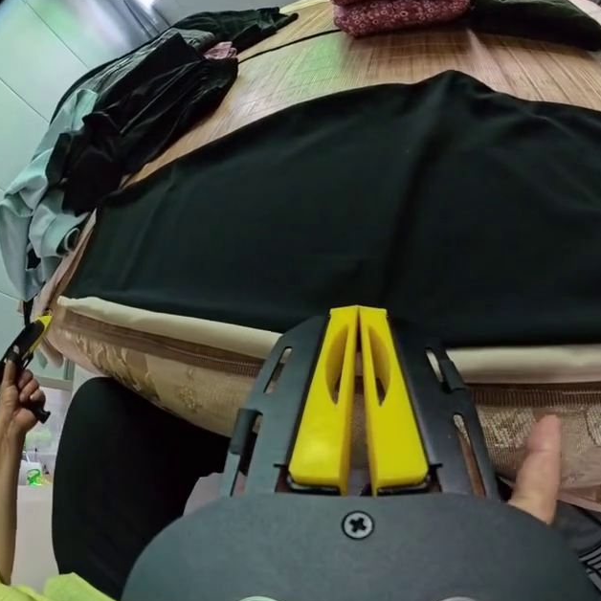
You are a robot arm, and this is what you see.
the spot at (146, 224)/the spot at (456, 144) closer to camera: the spot at (456, 144)
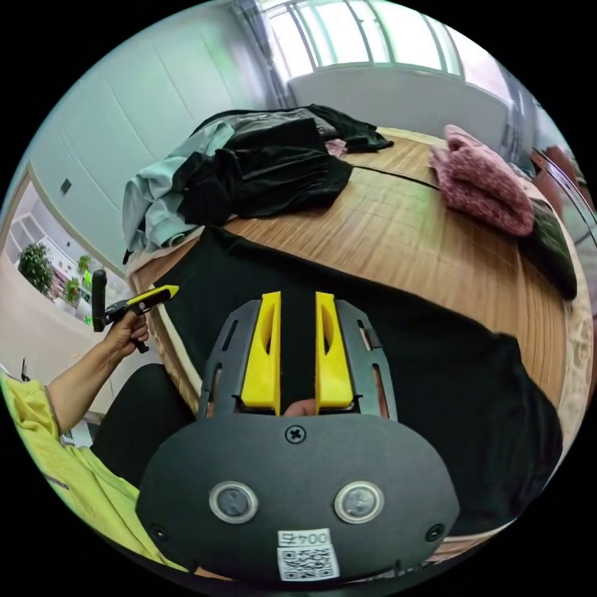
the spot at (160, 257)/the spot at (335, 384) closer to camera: the spot at (335, 384)
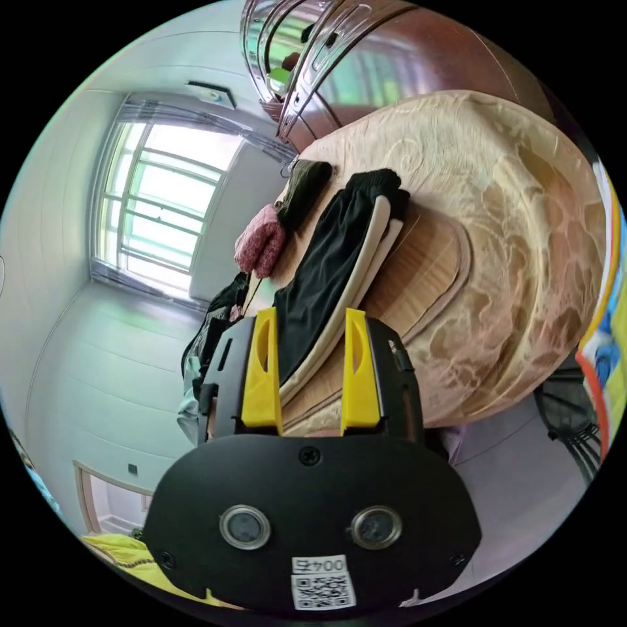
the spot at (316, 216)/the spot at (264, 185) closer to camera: the spot at (316, 216)
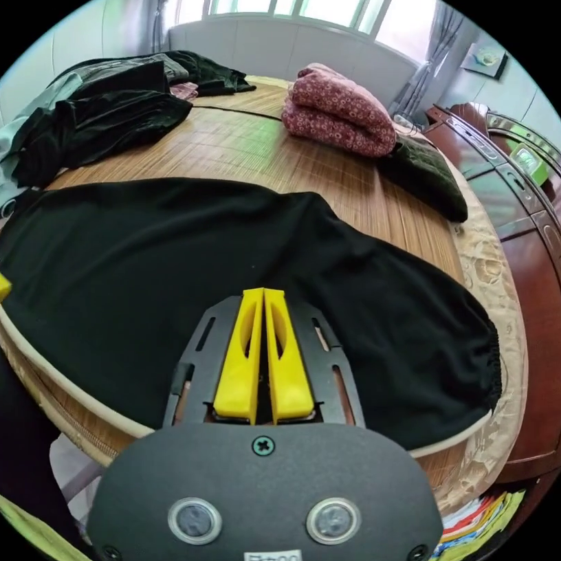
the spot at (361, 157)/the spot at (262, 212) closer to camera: the spot at (262, 212)
